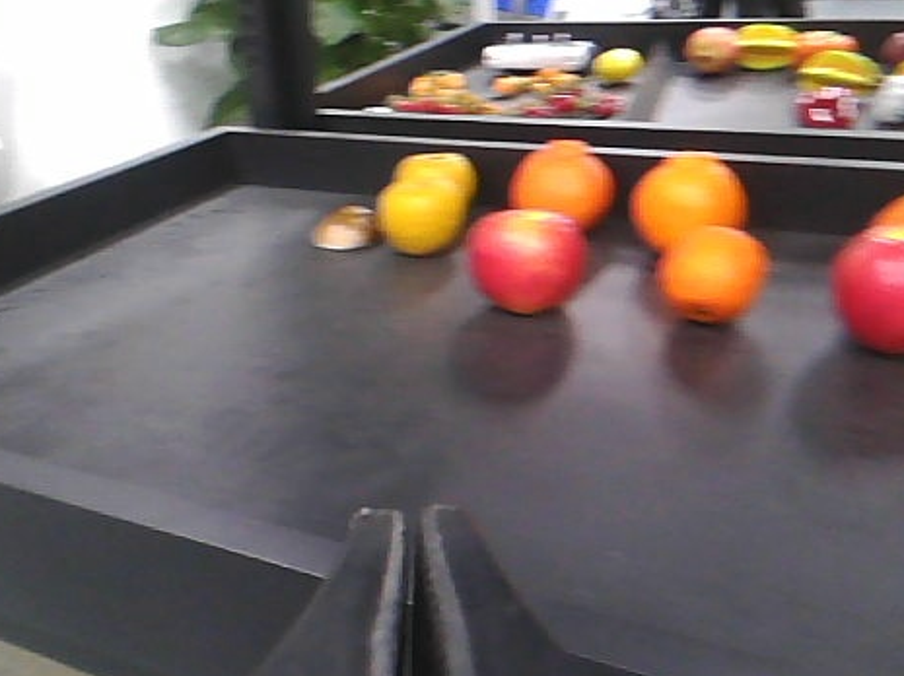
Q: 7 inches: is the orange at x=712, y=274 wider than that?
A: no
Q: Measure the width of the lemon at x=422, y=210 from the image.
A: 8.7 centimetres
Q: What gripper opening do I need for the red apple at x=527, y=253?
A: 9.6 centimetres
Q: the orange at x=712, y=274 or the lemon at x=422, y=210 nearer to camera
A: the orange
